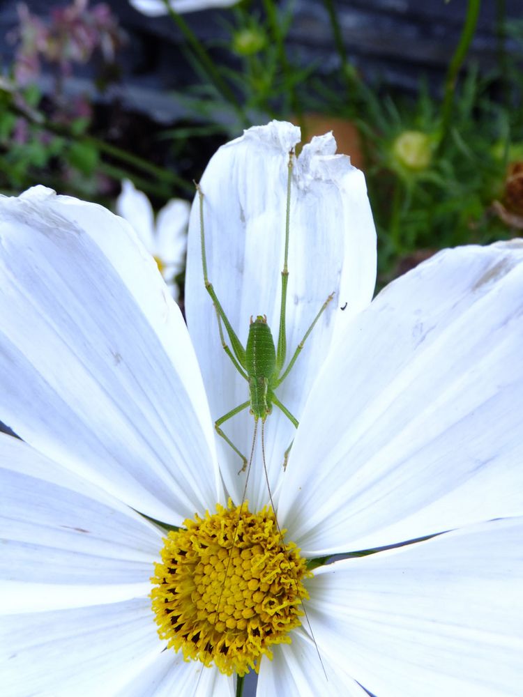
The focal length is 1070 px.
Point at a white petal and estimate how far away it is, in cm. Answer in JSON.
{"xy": [261, 266], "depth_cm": 10.0}
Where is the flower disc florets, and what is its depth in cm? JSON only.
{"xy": [229, 587], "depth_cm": 9.8}
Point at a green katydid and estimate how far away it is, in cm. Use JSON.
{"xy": [259, 364], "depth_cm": 9.8}
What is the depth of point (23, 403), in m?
0.100
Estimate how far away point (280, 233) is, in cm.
9.9
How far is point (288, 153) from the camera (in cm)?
9.6
